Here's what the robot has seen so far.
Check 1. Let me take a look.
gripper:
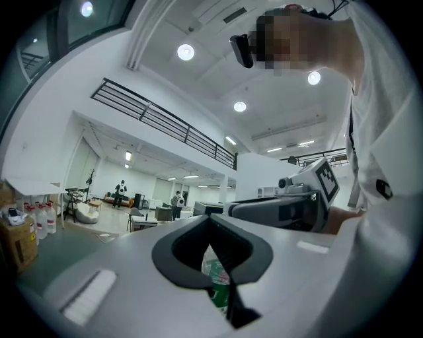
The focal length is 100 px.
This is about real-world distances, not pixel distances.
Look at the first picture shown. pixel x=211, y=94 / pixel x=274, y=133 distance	15.8 ft
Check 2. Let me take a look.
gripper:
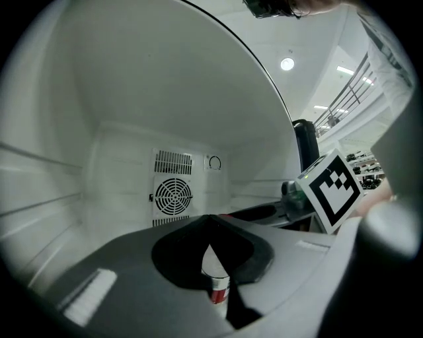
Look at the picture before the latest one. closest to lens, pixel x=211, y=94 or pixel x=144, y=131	pixel x=144, y=131
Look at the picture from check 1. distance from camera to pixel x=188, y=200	22.6 ft
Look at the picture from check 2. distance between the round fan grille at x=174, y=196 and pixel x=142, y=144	0.4 ft
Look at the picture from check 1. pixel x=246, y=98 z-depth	13.9 ft
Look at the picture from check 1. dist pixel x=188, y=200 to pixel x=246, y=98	24.0 ft
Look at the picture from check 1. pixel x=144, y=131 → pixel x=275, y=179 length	15.6 ft
